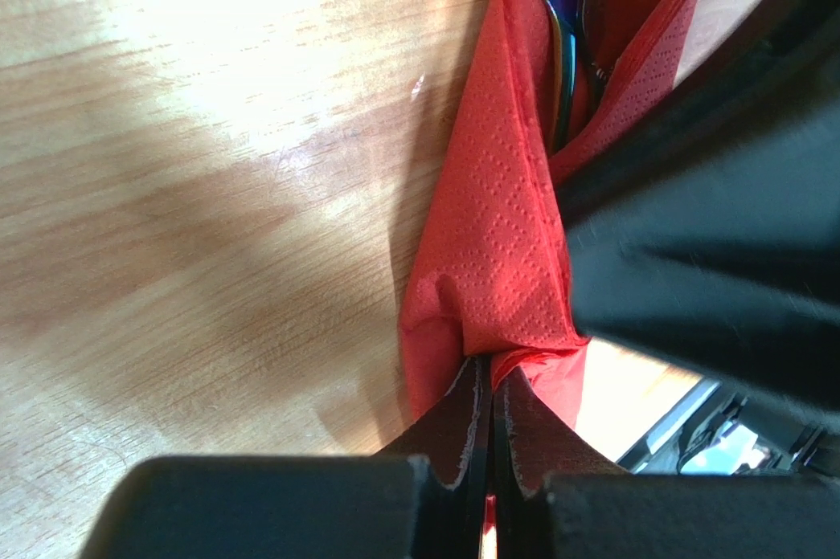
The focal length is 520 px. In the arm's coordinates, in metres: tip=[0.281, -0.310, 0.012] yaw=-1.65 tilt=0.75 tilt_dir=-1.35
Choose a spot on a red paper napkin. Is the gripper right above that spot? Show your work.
Red paper napkin: pixel (504, 241)
Spot straight below the gripper: (476, 348)
Offset right in the picture ≈ -0.009 m, ignoring height (the point only appears right of the landing spot because of the viewpoint)
Offset up in the picture ≈ 0.051 m
Picture right, in the arm's axes = (cos(yaw), sin(yaw)) = (cos(-1.65), sin(-1.65)) = (-0.079, -0.997)
Picture up, in the arm's axes = (-sin(yaw), cos(yaw)) = (0.997, -0.079)
Move = offset right × picture right + offset up × picture up = -0.009 × (-0.079, -0.997) + 0.051 × (0.997, -0.079) = (0.052, 0.005) m
Target = tip + move = (0.281, -0.310) + (0.052, 0.005) = (0.333, -0.305) m
Distance to move = √(0.052² + 0.005²) = 0.052 m
Lined up (within 0.02 m)? 0.052 ≥ 0.02, so no
